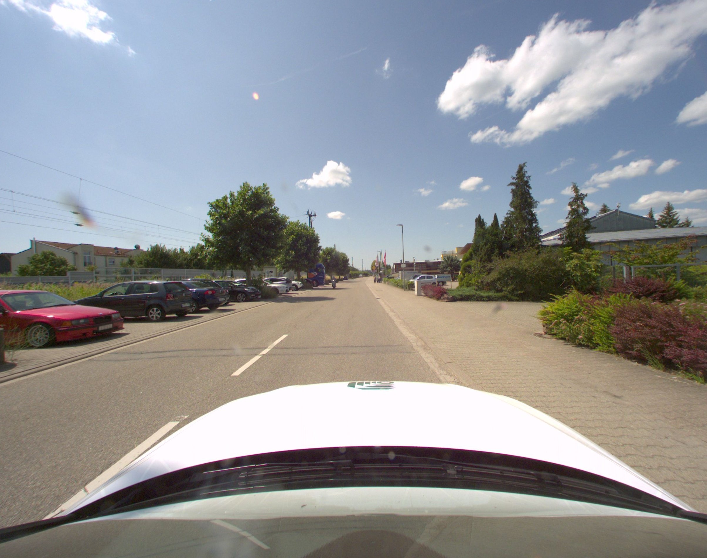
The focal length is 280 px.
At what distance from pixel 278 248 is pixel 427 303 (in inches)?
493

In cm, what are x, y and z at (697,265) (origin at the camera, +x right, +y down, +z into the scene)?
(1886, -71, 1467)

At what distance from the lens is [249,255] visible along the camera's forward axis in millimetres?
19825

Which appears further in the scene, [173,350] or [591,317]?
[173,350]

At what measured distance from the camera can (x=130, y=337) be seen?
7.65 m

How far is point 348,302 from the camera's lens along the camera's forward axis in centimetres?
1686

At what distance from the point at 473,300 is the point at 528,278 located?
9.66 feet

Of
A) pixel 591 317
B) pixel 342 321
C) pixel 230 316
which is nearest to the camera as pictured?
pixel 591 317

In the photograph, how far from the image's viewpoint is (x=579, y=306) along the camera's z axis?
18.7 ft

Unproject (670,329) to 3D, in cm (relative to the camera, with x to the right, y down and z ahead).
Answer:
(458, 72, 390)

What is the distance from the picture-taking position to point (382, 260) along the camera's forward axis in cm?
7402

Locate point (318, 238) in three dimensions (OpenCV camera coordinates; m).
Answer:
(-4.54, -5.39, 38.00)

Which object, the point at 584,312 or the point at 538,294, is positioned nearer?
the point at 584,312

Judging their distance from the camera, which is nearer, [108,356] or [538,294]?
[108,356]

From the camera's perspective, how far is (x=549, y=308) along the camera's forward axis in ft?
20.1

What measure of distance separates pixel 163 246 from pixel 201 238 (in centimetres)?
3760

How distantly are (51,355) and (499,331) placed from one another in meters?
9.85

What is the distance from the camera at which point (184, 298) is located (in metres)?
11.1

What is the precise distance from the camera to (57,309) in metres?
7.27

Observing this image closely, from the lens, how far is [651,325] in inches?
165

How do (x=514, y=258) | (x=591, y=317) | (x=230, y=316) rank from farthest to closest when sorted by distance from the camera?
(x=514, y=258) → (x=230, y=316) → (x=591, y=317)

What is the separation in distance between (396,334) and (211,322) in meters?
6.86

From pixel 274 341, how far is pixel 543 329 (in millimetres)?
6476
